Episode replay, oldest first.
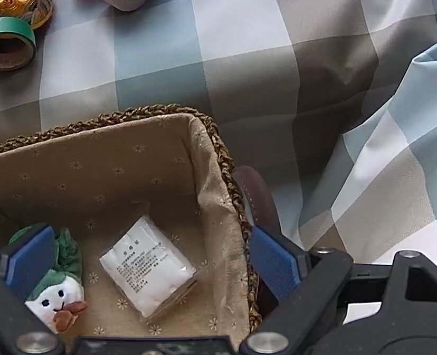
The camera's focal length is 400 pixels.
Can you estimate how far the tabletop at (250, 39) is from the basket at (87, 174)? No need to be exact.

Straight line: 154 millimeters.

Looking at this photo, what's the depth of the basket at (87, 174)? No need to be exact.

Around 282 millimeters.

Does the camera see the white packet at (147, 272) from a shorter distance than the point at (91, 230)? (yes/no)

Yes

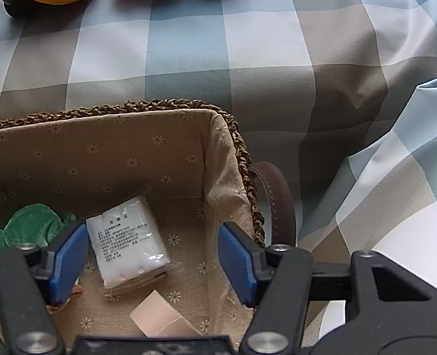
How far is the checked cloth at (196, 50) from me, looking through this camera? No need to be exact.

I'd estimate 291 millimeters.

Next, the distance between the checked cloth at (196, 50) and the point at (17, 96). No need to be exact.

Best guess: 150 millimeters.

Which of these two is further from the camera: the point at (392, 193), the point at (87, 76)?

The point at (87, 76) sits farther back.

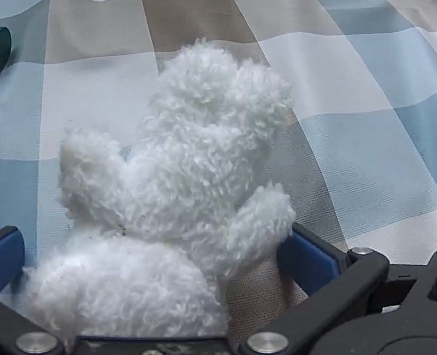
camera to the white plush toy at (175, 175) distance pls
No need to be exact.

The depth is 111 millimeters.

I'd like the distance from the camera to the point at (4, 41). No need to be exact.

Roughly 183 millimeters.

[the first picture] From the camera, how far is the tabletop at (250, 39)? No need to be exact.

Depth: 260 millimeters.

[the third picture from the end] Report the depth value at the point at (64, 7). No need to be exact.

297 millimeters or so.

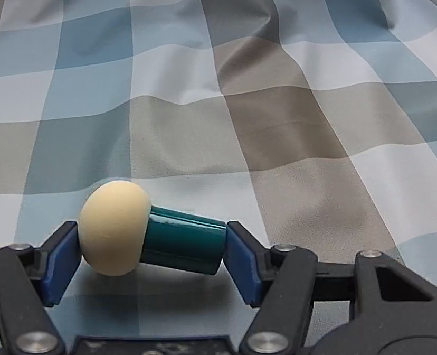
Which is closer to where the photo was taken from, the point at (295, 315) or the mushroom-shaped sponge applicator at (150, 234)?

The point at (295, 315), it seems.

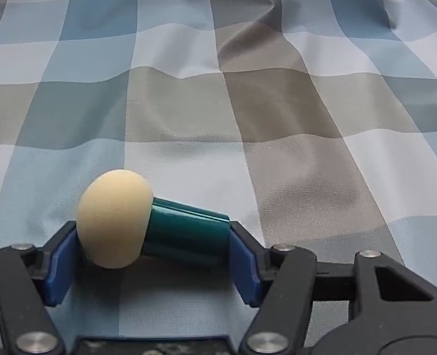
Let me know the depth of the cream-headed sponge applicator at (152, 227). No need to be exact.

Estimated at 135 millimeters.

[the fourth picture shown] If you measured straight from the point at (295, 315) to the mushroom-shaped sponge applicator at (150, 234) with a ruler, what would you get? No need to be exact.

Roughly 73 millimeters.

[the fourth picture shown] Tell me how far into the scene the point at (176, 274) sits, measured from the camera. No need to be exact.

Estimated at 169 millimeters.

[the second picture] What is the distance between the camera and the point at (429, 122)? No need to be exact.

About 222 millimeters.

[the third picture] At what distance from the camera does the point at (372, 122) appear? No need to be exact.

195 millimeters from the camera.

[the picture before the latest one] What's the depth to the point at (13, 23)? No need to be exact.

Close to 302 millimeters.

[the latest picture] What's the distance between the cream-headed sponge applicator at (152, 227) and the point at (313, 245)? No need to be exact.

Roughly 76 millimeters.

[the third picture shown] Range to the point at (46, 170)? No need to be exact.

I'd estimate 162 millimeters.

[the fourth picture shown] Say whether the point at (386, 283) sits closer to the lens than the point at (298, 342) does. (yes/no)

No

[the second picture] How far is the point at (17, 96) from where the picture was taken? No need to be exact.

The depth is 285 millimeters.

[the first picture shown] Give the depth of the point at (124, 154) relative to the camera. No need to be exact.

Roughly 267 millimeters.

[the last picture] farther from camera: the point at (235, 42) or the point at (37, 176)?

I think the point at (235, 42).

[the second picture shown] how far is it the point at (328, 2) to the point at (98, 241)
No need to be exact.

Around 275 millimeters, point to point.

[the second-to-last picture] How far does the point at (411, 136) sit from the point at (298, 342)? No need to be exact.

Best guess: 208 millimeters.

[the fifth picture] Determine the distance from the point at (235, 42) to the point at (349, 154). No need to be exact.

~123 millimeters

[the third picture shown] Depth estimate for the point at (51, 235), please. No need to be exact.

It's roughly 147 millimeters from the lens.

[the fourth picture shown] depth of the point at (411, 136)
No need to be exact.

Approximately 235 millimeters.

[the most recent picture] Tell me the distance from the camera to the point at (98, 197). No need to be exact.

It's 132 millimeters away.

